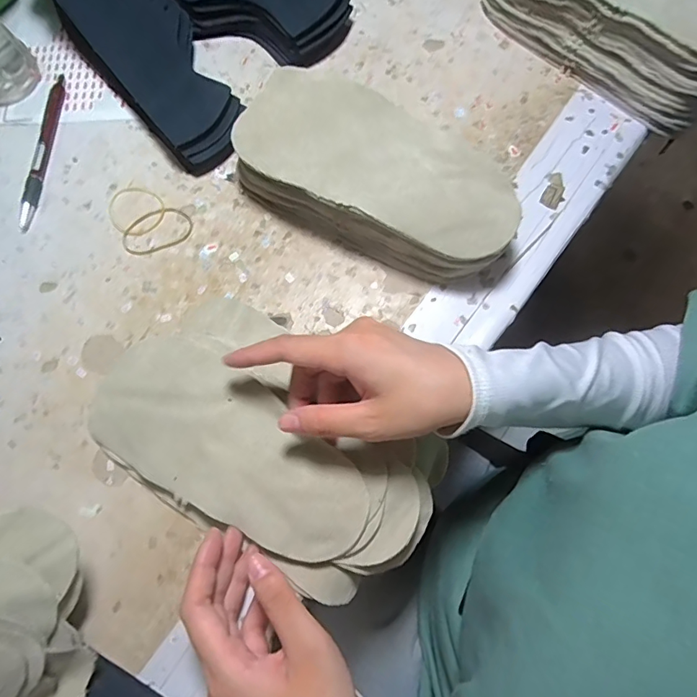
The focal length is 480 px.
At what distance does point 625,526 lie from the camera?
20.4cm

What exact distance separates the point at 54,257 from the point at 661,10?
1.578ft

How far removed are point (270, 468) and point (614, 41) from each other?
0.40 meters

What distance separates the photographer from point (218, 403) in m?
0.32

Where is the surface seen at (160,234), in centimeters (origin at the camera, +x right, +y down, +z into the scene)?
(-15.0, -9.1, 38.1)

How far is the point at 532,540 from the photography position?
268 mm

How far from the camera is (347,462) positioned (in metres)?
0.30

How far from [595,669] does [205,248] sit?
0.35m

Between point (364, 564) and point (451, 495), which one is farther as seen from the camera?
point (451, 495)

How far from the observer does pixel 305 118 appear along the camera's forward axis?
1.151 feet

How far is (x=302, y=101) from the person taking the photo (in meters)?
0.35

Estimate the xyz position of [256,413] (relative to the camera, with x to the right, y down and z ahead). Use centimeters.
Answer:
(-6.1, 4.3, 31.6)

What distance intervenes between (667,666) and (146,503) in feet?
0.97

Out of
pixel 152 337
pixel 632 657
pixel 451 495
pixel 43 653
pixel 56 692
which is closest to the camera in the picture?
pixel 632 657

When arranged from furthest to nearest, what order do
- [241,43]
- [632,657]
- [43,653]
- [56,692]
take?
[241,43]
[56,692]
[43,653]
[632,657]

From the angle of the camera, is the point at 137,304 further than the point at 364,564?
Yes

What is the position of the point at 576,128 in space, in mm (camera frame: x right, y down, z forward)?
(186, -179, 389)

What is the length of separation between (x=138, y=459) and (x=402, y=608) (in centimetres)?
29.3

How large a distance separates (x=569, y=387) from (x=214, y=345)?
9.25 inches

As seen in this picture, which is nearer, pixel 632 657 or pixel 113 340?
pixel 632 657

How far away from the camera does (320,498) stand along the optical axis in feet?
1.00

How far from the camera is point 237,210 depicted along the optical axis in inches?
15.20

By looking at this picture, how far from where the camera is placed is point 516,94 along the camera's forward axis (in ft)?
1.34
